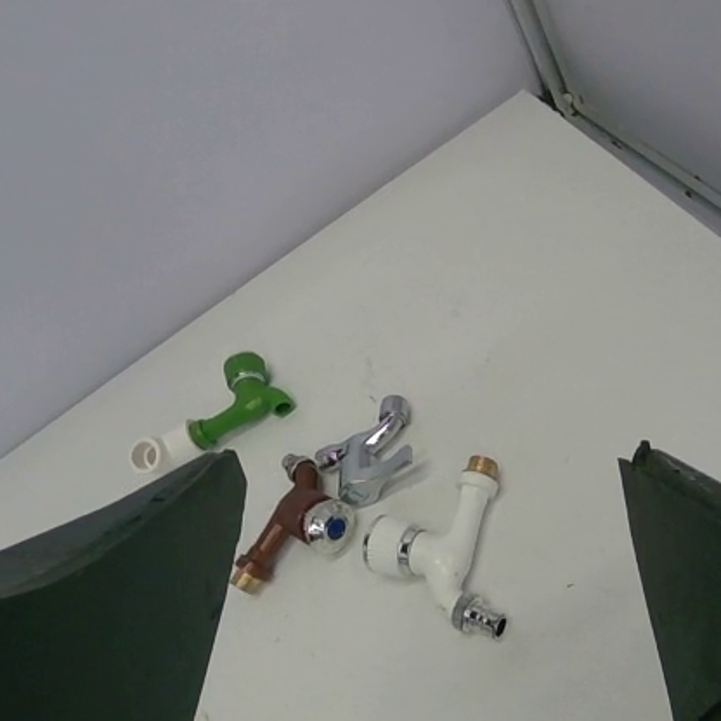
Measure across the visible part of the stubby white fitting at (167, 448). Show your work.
Actual size: about 5.5 cm
Edge pixels: (134, 465), (190, 437)
Size in pixels = sqrt((190 - 134)^2 + (465 - 437)^2) = 63 px
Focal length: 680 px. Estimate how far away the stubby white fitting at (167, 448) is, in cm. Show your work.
Distance from the camera = focal length * actual size / size in pixels = 680 * 5.5 / 63 = 59.4 cm
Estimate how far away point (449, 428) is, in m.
0.503
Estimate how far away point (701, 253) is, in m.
0.485
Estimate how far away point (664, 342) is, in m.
0.457
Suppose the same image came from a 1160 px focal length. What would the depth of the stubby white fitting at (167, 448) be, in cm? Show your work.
Distance from the camera = focal length * actual size / size in pixels = 1160 * 5.5 / 63 = 101.3 cm
